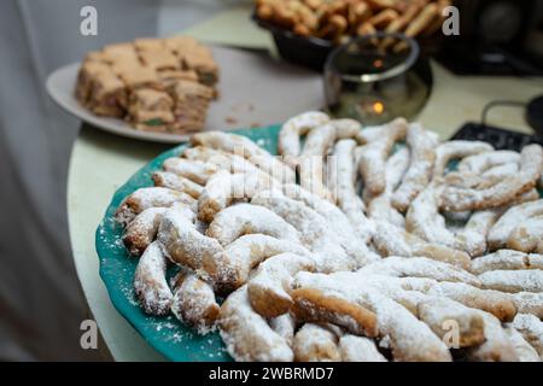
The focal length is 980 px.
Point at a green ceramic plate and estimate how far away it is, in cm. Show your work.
Pixel: (126, 268)
Edges: (152, 345), (171, 150)
Size in the image = √((171 − 152)² + (345 − 150)²) = 196 px
Real size ≈ 11.5 cm
Depth = focal length × real size ÷ size in the image = 980 × 11.5 ÷ 196 = 57.5 cm
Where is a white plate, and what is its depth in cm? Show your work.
Pixel: (233, 105)
Edges: (59, 105), (320, 88)
Size in the image = √((320 − 59)² + (105 − 88)²) = 262 px
Real size ≈ 23.9 cm
Depth = focal length × real size ÷ size in the image = 980 × 23.9 ÷ 262 = 89.4 cm
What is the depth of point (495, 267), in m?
0.61
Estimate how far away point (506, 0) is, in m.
0.94
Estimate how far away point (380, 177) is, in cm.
68.6
